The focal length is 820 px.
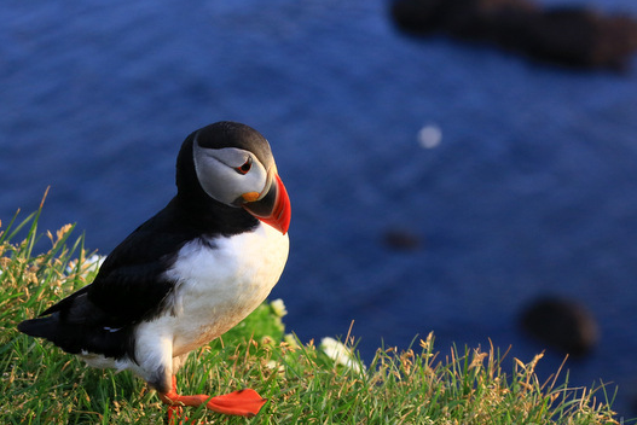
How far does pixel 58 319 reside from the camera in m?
3.91

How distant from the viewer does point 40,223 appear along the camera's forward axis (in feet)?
61.1

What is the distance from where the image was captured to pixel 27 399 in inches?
152

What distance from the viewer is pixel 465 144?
21.7 metres

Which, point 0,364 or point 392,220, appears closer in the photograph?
point 0,364

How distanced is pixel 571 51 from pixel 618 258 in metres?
7.21

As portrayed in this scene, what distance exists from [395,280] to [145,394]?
46.9ft

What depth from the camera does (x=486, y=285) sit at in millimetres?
18186

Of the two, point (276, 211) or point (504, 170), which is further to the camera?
point (504, 170)

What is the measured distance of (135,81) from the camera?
22893 mm

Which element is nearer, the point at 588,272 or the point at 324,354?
the point at 324,354

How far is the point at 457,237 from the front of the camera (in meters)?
19.5

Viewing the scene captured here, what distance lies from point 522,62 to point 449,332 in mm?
10192

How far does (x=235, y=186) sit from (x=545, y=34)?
22.0 metres

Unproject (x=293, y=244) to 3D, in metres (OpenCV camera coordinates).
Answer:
(-0.59, 0.75, 19.24)

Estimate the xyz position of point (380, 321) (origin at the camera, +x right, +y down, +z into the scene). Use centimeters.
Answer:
(128, 228, 1716)

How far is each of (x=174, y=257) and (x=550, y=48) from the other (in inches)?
860

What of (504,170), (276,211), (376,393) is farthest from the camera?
(504,170)

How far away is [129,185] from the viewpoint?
1957cm

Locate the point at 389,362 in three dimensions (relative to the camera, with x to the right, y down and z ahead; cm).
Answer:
(39, 82, 451)

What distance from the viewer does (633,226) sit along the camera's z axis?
19866mm

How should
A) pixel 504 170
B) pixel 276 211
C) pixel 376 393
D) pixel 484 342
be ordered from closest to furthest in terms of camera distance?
pixel 276 211 → pixel 376 393 → pixel 484 342 → pixel 504 170

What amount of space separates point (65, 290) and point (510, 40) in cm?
2115
